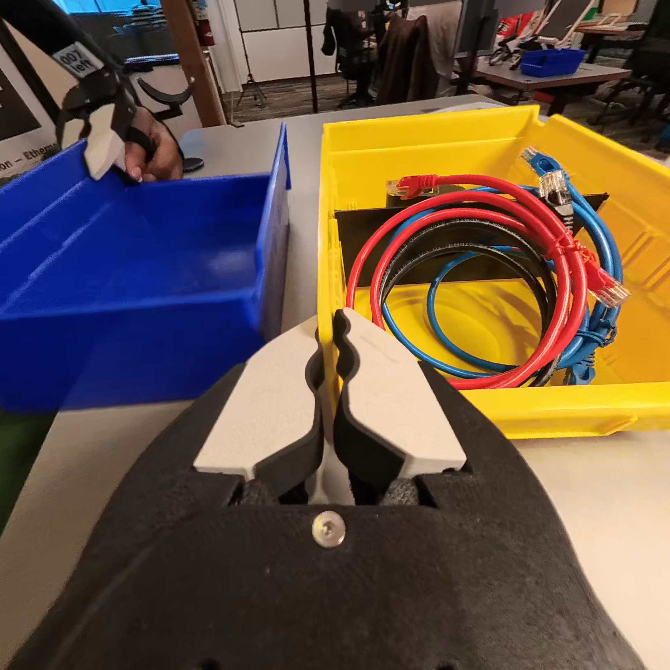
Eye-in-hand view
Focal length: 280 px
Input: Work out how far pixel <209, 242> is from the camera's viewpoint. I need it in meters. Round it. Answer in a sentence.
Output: It's about 0.34 meters away.
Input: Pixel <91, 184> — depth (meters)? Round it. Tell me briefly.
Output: 0.29 meters or so.
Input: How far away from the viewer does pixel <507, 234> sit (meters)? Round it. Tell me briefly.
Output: 0.19 meters, roughly.
